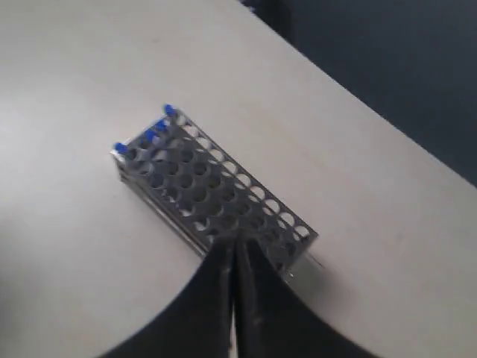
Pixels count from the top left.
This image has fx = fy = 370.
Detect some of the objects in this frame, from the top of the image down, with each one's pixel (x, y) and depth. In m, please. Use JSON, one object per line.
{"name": "blue tube cap", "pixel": [169, 110], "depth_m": 0.510}
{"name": "blue tube cap", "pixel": [161, 125], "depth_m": 0.500}
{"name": "blue tube cap", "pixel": [149, 134], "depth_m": 0.493}
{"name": "blue tube cap", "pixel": [121, 148], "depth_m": 0.480}

